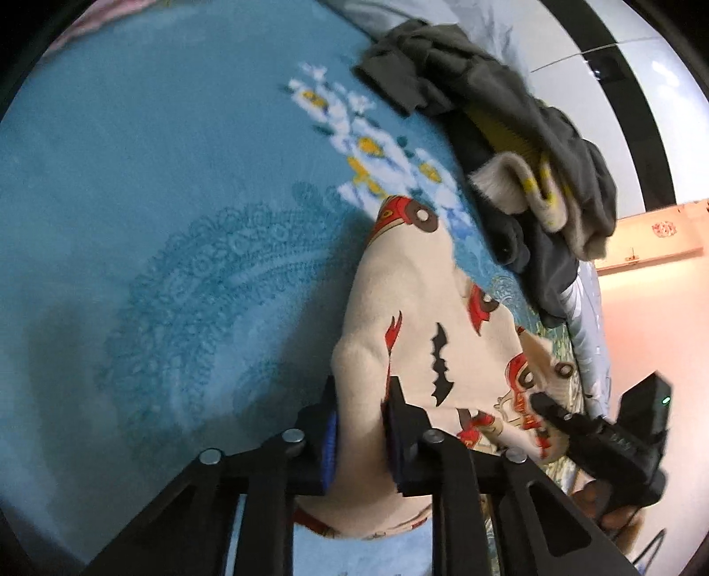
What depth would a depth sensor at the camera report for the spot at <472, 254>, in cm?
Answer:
25.7
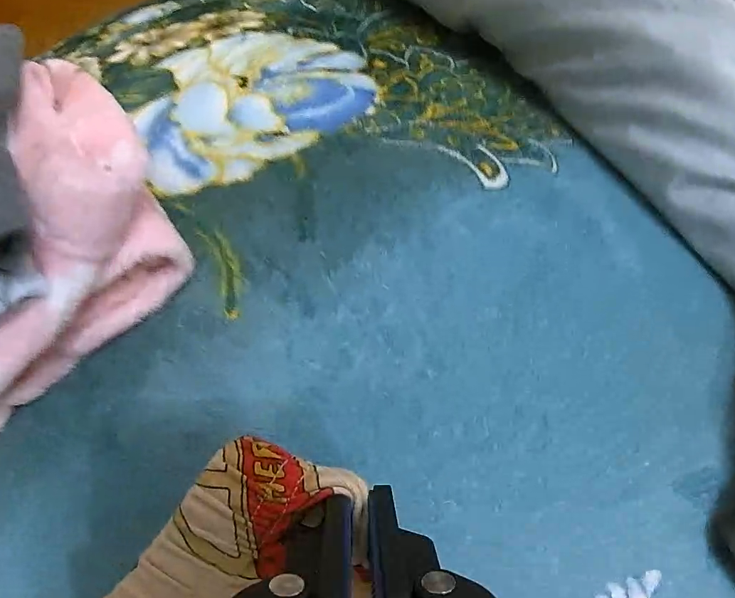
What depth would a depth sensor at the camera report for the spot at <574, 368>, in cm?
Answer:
16.9
